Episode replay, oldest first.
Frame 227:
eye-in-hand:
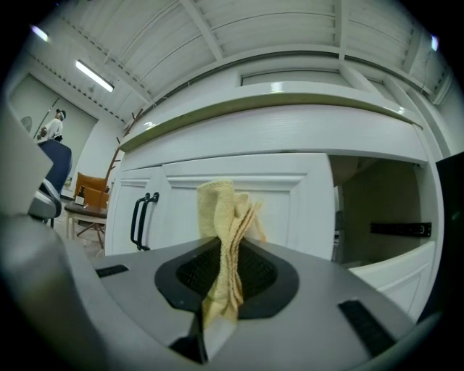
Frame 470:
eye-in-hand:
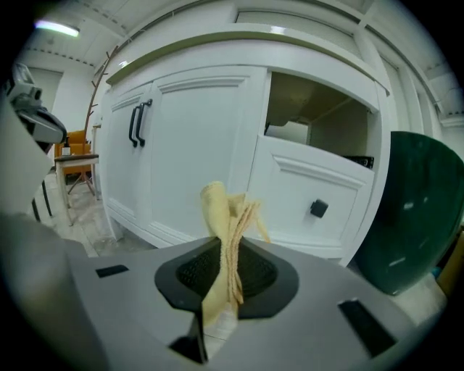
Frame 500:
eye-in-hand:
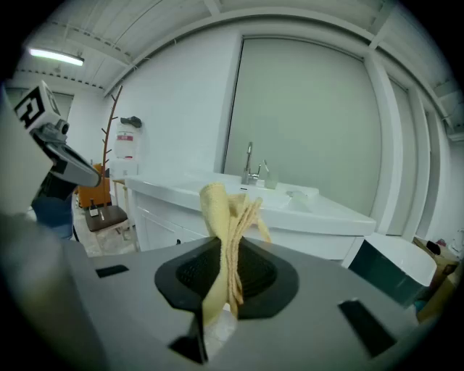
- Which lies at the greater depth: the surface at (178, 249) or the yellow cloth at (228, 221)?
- The yellow cloth at (228, 221).
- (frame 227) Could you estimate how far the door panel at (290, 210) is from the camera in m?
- Approximately 0.114 m.
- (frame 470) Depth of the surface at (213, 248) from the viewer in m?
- Approximately 0.085 m.
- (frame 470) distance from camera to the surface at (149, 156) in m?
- Approximately 0.233 m.
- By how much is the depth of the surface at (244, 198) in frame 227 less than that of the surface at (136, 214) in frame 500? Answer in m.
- 0.345 m.
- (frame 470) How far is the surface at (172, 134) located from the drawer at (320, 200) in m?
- Approximately 0.327 m.
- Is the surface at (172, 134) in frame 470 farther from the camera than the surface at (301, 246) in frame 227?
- Yes.
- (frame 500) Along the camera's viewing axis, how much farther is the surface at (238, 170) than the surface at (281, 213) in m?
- Approximately 0.674 m.
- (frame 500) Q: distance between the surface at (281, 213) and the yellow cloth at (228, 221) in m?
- Approximately 0.211 m.
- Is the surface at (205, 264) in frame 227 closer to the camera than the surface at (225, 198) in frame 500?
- Yes.
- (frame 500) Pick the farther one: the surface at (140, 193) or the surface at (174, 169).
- The surface at (174, 169).
